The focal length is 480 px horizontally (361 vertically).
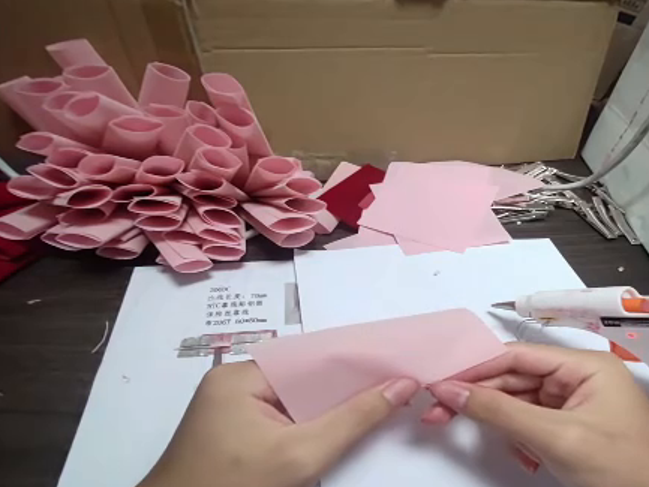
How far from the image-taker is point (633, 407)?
16.3 centimetres

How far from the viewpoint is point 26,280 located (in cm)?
37.1

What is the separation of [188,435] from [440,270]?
227 mm

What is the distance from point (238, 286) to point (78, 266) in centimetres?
11.7

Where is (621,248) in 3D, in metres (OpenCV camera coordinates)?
(0.250, 0.002, 0.371)

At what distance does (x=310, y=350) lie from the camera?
193 mm

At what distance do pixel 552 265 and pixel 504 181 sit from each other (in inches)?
4.77

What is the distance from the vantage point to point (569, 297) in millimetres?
245

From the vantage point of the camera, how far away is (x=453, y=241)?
0.374 metres

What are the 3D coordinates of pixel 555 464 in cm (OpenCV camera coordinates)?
(8.6, 11.0, 15.4)

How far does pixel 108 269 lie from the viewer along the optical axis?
373 mm

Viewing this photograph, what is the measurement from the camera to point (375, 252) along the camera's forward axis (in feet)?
1.219

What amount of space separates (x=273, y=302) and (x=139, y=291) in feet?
0.295

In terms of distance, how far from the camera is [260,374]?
0.186 m

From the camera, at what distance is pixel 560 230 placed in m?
0.397

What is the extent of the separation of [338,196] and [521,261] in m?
0.168

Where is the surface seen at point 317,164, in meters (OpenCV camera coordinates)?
(-0.002, -0.090, 0.449)
